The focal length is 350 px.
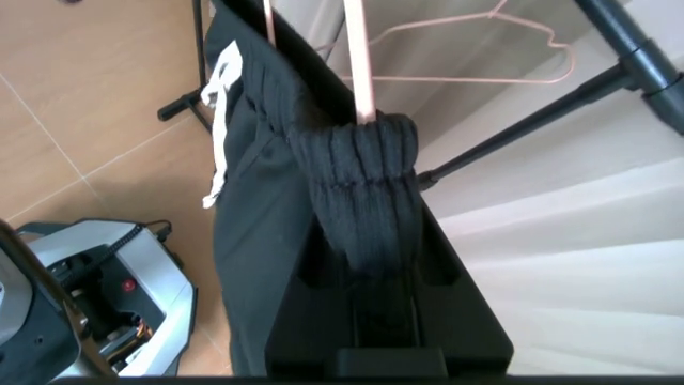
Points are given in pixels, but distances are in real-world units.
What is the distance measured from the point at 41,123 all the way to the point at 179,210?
1.728 feet

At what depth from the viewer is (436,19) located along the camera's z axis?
0.685 metres

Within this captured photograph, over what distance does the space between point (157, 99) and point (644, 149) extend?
4.546 ft

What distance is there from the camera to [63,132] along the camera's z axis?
1143 millimetres

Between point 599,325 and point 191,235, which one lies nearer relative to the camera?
point 599,325

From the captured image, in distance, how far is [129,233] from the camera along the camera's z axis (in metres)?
0.946

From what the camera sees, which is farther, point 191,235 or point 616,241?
point 191,235

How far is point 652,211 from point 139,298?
1182 mm

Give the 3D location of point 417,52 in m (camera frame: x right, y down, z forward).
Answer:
(0.183, -0.326, 0.785)

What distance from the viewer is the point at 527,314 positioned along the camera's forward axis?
42.98 inches

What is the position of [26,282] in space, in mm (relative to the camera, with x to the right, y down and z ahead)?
(-323, 92, 349)

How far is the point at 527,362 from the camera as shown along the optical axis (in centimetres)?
128.0

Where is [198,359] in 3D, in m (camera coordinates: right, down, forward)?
(-0.468, 0.555, 1.136)

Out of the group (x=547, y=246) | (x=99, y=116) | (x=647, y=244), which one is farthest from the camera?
(x=99, y=116)

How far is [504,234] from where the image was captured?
953 mm

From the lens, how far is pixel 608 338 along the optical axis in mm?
867

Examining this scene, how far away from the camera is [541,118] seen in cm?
38.3

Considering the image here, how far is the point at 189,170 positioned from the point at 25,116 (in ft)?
1.778

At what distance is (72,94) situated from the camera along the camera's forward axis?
116.7cm

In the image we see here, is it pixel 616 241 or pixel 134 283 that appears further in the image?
pixel 134 283

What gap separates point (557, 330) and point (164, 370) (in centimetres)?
113.6

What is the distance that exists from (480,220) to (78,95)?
1.398m

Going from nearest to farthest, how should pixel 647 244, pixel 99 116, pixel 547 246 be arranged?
pixel 647 244 < pixel 547 246 < pixel 99 116
